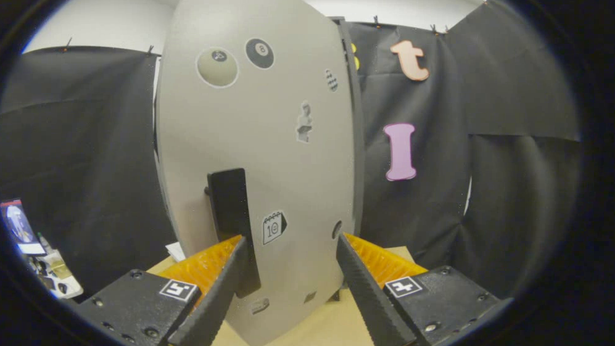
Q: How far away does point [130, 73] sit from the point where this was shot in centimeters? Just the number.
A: 65.6
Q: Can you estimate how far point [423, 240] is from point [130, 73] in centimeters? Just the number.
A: 208.7
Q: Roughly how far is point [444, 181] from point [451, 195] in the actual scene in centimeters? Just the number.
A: 11.4
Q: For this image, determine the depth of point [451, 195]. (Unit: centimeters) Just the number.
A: 86.7
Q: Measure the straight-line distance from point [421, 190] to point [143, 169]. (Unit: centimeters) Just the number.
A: 154.5
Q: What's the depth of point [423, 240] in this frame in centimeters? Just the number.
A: 95.1
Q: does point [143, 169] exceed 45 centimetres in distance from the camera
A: yes
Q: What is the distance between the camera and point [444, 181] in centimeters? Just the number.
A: 86.2
